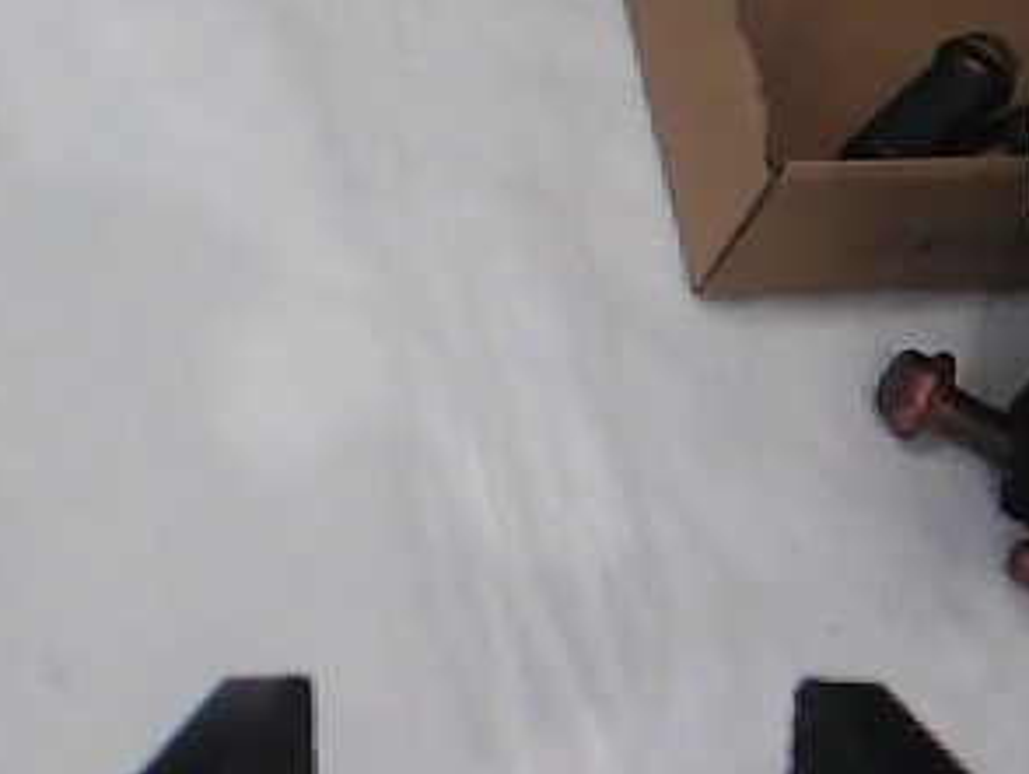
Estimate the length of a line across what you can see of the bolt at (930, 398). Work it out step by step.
Actual size ≈ 2.6 cm
Edges: (879, 384), (1004, 418)
Size in the image = sqrt((1004 - 879)^2 + (418 - 384)^2) = 130 px
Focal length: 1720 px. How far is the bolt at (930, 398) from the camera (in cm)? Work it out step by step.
Distance = focal length * actual size / size in the image = 1720 * 2.6 / 130 = 34.4 cm
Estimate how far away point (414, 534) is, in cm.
33.1
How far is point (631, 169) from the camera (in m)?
0.379
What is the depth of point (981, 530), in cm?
36.1
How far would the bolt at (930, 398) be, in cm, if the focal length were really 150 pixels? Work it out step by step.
Distance = focal length * actual size / size in the image = 150 * 2.6 / 130 = 3.0 cm
